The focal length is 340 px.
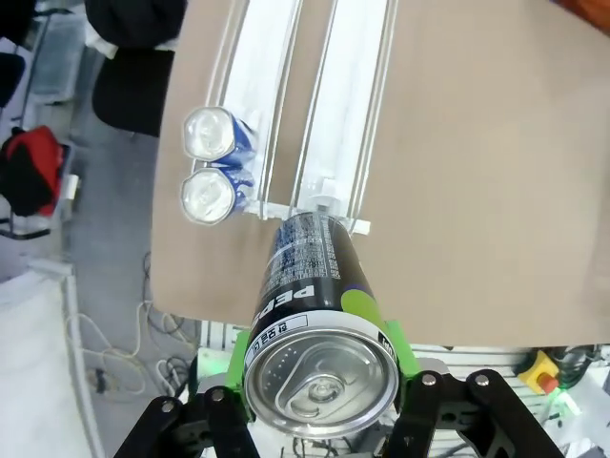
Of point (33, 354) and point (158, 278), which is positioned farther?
point (33, 354)

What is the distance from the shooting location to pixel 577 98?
40.9 cm

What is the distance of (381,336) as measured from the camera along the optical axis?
115 mm

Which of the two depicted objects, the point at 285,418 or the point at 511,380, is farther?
the point at 511,380

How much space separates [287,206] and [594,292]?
57.1 cm

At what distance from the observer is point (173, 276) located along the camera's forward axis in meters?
0.458

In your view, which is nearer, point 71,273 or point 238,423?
point 238,423

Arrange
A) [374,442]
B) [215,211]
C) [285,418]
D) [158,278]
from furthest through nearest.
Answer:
[374,442]
[158,278]
[215,211]
[285,418]

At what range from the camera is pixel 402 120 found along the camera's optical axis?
1.376ft

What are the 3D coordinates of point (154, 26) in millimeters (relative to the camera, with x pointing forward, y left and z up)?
(677, 391, 552)

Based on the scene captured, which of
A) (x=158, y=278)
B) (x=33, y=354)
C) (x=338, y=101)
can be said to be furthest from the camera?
(x=33, y=354)

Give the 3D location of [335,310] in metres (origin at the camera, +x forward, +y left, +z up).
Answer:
(0.121, -0.009, -0.023)

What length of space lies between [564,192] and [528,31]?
0.864ft

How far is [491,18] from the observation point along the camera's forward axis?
0.385m

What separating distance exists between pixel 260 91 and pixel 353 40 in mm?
138

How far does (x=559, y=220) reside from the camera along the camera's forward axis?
45.2cm

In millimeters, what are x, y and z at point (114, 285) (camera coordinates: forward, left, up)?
(1389, 893, -176)

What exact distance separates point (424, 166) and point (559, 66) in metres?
0.313

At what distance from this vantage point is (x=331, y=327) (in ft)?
0.369

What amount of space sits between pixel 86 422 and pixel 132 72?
1.836 meters

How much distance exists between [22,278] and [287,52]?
168.4cm

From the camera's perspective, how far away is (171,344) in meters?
1.447

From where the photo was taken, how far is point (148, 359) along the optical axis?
146.1cm
